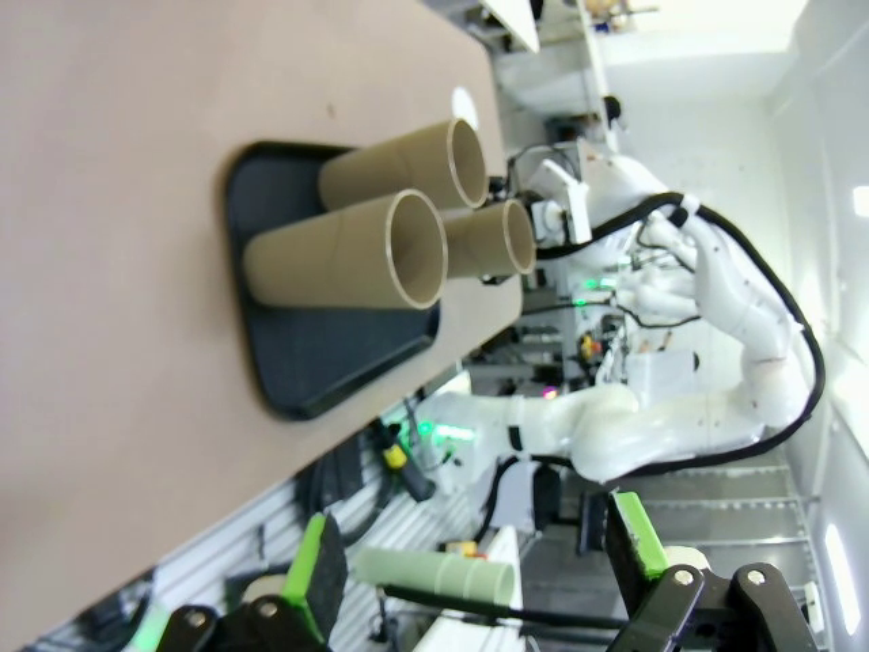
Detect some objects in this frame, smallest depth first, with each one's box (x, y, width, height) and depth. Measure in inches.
brown cardboard tube: [243, 190, 204, 120]; 12.5 in
brown cardboard tube: [318, 118, 171, 93]; 16.1 in
black plastic tray: [225, 143, 215, 277]; 18.7 in
brown cardboard tube: [445, 200, 91, 77]; 20.7 in
light green cylinder: [352, 547, 163, 59]; 26.7 in

